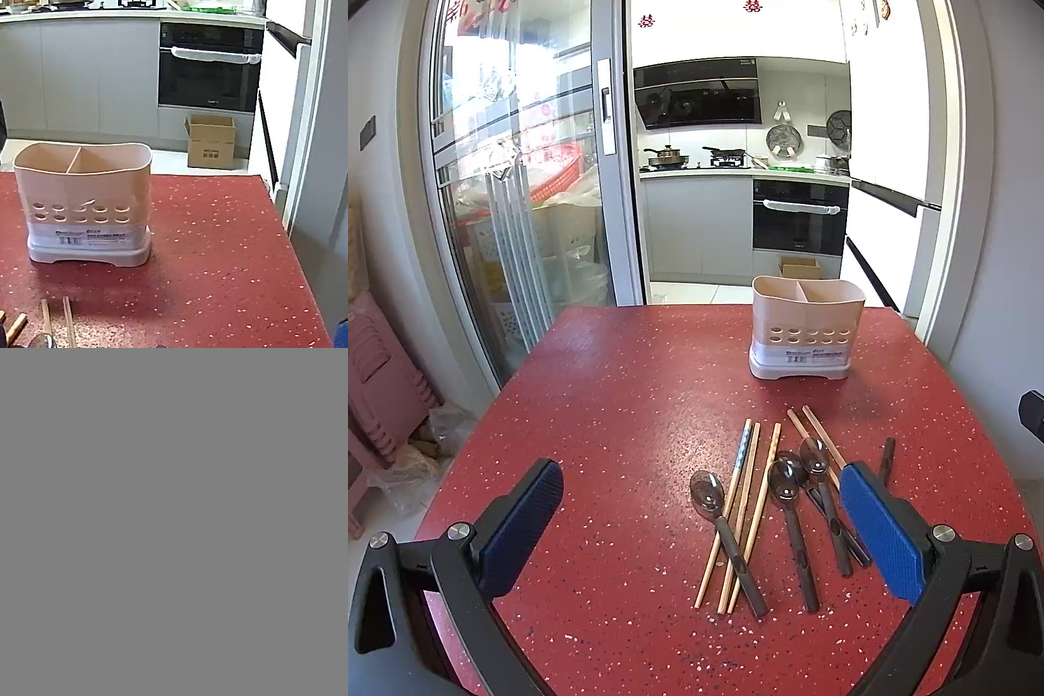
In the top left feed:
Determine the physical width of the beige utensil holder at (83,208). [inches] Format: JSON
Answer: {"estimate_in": 6.0}
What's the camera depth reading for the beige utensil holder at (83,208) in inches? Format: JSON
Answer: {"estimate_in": 17.1}
